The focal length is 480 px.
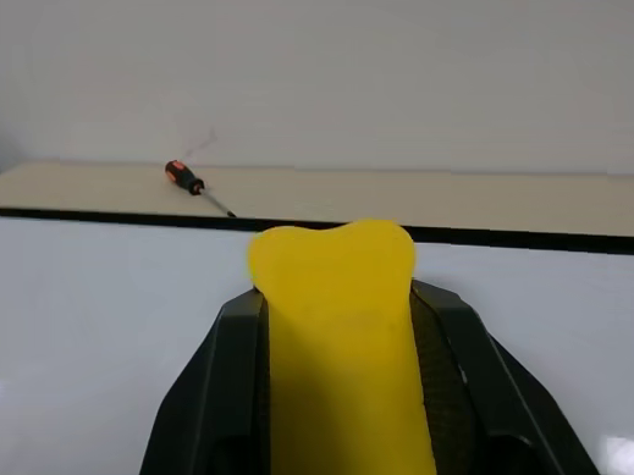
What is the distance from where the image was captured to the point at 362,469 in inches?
3.18

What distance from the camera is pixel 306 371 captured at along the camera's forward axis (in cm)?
9.0

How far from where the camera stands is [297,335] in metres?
0.09

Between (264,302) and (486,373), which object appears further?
(264,302)

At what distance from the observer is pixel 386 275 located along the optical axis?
0.325 feet

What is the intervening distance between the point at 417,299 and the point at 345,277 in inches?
0.58

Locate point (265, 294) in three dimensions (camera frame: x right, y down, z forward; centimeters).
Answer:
(-1.0, 1.2, 9.7)

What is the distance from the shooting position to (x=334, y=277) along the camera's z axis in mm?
98

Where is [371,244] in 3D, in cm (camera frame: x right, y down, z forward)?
(1.2, 0.2, 10.3)

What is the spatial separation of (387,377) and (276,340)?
0.072 ft

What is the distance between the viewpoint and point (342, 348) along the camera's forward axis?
9.1 centimetres

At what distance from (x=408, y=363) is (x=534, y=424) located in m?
0.03

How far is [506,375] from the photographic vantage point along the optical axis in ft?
0.23

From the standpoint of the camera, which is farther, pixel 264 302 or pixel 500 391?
pixel 264 302

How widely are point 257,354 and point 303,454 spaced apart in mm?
23

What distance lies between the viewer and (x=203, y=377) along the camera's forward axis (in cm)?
7.0

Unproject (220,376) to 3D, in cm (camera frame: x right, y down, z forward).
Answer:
(-1.4, 2.0, 6.8)

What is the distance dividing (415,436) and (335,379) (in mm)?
17

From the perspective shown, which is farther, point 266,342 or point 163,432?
point 266,342

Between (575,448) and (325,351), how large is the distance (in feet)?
0.14

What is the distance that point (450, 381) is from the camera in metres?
0.07
